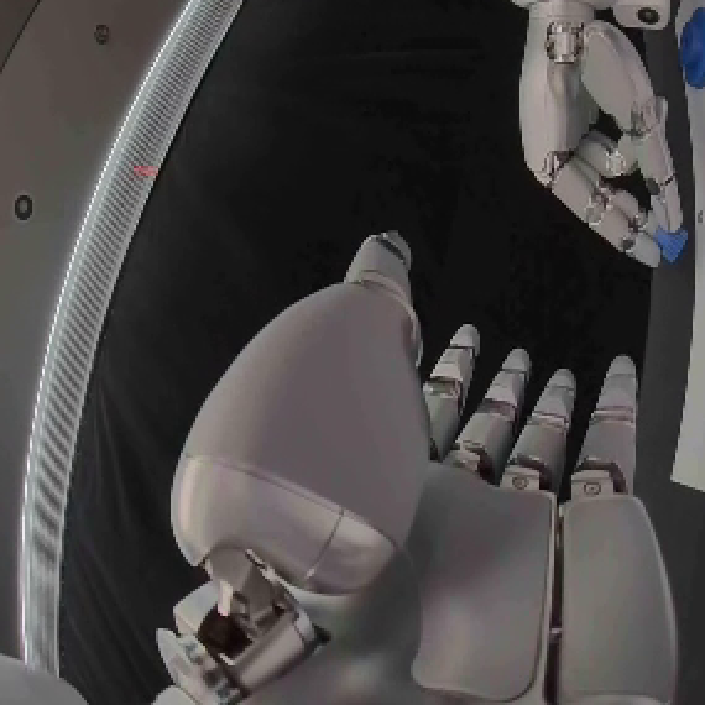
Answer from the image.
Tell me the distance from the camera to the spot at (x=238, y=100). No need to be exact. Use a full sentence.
The depth of the spot at (x=238, y=100) is 1035 mm.

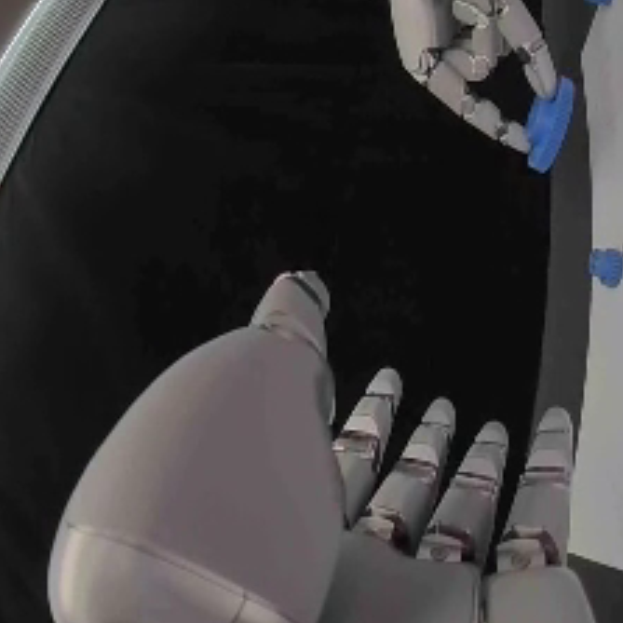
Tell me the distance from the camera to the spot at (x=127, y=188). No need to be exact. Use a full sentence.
The depth of the spot at (x=127, y=188) is 886 mm.

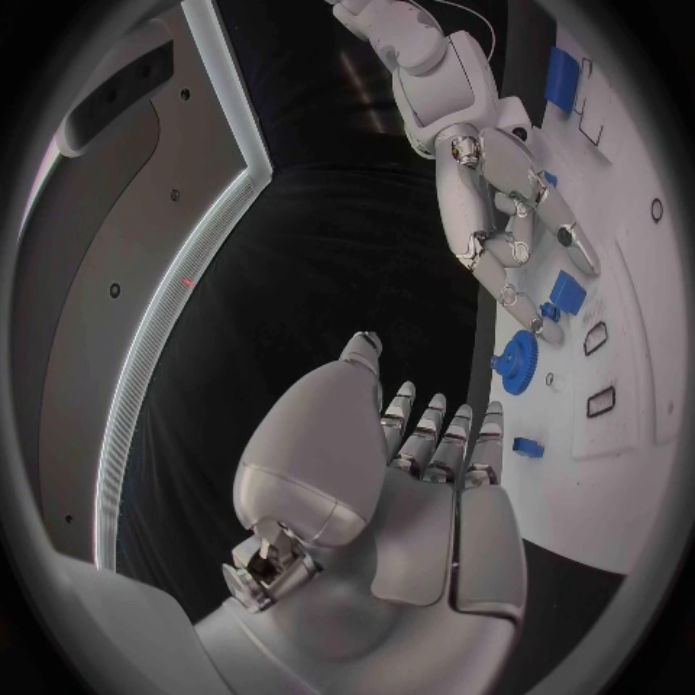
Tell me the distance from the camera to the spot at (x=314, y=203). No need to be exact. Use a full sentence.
The depth of the spot at (x=314, y=203) is 1098 mm.

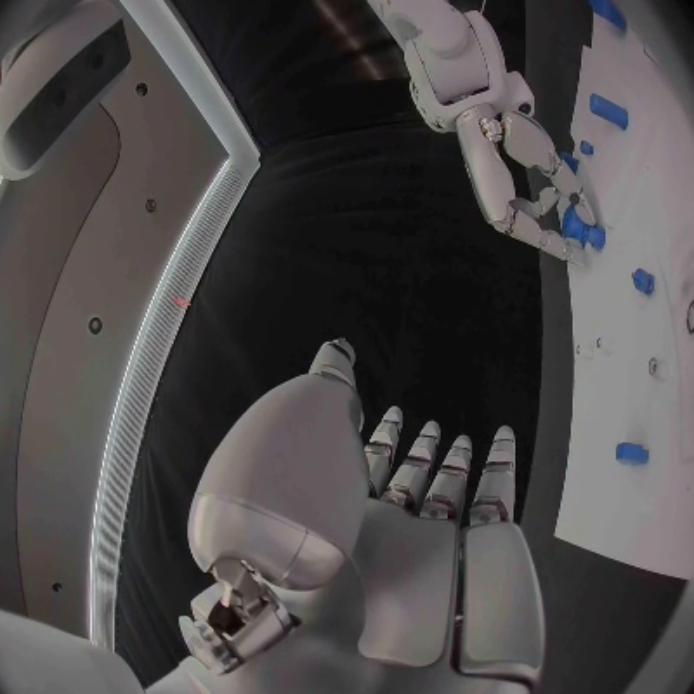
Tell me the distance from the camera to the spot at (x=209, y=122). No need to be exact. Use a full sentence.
The depth of the spot at (x=209, y=122) is 1060 mm.

